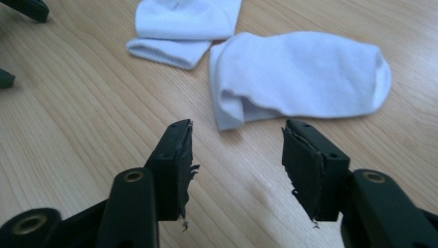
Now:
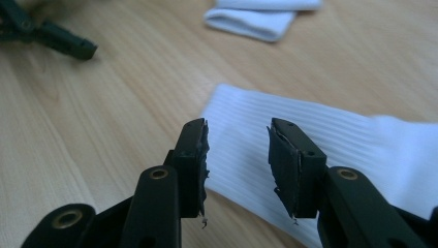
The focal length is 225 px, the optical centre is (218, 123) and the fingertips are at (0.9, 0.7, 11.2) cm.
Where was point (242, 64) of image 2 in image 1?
[160, 91]
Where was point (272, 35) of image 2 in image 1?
[187, 64]
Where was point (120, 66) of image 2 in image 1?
[43, 94]
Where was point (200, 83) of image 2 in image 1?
[120, 110]
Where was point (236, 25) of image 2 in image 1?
[155, 54]
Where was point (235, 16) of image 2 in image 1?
[153, 46]
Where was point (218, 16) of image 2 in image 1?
[139, 45]
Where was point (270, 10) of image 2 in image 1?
[187, 40]
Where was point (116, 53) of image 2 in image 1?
[40, 81]
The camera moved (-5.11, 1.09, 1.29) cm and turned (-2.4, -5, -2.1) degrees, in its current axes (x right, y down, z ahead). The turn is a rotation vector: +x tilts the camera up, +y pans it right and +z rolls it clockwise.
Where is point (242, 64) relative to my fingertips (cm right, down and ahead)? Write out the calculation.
Match in image 1: (160, 91)
Lens distortion: small
Without the rotation = (160, 91) rotated by (2.4, 5, 2.1) degrees = (182, 80)
Shift in x = 182 - 242 = -60 px
Pixels from centre = 182 - 218 = -36 px
Depth = (focal length · move right - pixels from centre · move ahead) / shift = (225 · (-5.11) - (-36) · 1.29) / (-60) = (-1149.75 - (-46.44)) / (-60) = -1103.31 / (-60) = 18.4 cm
Right of the camera = (x - centre x) · depth / focal length = (242 - 218) · 18.4 / 225 = 2.0 cm
Down from the camera = (y - centre y) · depth / focal length = (64 - 123) · 18.4 / 225 = -4.8 cm
From the fingertips = (right, down, depth) - fingertips = (2.0, -4.8, 18.4) - (0.9, 0.7, 11.2) = (1.1, -5.5, 7.2) cm
Would closing now pinch that exact spot? no
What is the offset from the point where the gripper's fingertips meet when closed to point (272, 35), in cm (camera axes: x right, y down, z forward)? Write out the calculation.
Match in image 1: (187, 64)
Lens distortion: small
Without the rotation = (187, 64) rotated by (2.4, 5, 2.1) degrees = (209, 54)
Shift in x = 209 - 272 = -63 px
Pixels from centre = 209 - 218 = -9 px
Depth = (focal length · move right - pixels from centre · move ahead) / shift = (225 · (-5.11) - (-9) · 1.29) / (-63) = (-1149.75 - (-11.61)) / (-63) = -1138.14 / (-63) = 18.1 cm
Right of the camera = (x - centre x) · depth / focal length = (272 - 218) · 18.1 / 225 = 4.3 cm
Down from the camera = (y - centre y) · depth / focal length = (35 - 123) · 18.1 / 225 = -7.1 cm
From the fingertips = (right, down, depth) - fingertips = (4.3, -7.1, 18.1) - (0.9, 0.7, 11.2) = (3.4, -7.8, 6.9) cm
Would closing now pinch that exact spot? no
